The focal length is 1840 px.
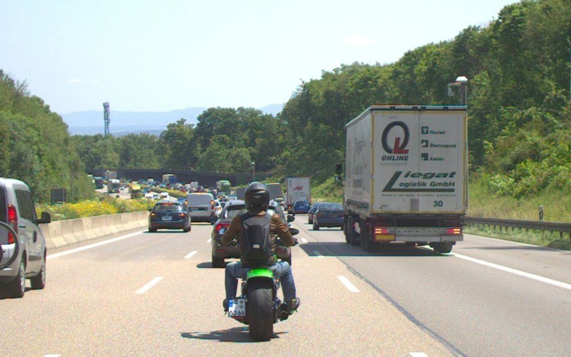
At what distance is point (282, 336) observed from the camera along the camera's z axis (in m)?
18.4

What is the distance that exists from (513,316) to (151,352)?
6.93m

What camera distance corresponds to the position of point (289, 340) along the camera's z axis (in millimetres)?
18675

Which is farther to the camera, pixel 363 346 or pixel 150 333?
pixel 150 333

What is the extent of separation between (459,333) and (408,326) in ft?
3.26

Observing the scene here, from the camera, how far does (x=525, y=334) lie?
19874 millimetres

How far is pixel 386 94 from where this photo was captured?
48257 millimetres

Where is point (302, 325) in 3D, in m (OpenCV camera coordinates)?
(0.20, 1.68, 21.08)

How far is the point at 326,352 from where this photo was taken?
57.3 feet

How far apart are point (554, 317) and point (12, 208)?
8378mm

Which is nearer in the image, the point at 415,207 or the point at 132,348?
the point at 132,348

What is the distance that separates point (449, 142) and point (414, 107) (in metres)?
1.29

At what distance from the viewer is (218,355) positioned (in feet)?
56.5

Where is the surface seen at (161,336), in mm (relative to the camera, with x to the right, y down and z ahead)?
(-1317, 1661, 19453)

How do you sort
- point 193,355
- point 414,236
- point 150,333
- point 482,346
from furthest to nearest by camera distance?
point 414,236 > point 150,333 > point 482,346 > point 193,355

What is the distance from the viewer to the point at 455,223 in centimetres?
4858

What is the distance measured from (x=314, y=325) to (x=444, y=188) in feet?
90.5

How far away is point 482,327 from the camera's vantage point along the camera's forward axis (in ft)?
68.1

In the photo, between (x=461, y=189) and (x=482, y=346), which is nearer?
(x=482, y=346)

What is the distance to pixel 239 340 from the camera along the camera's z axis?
741 inches

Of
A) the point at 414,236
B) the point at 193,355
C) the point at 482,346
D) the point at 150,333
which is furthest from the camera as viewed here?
the point at 414,236

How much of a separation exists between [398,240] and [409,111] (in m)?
3.39

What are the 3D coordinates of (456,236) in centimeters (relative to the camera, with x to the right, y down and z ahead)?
(450, 150, 4827)
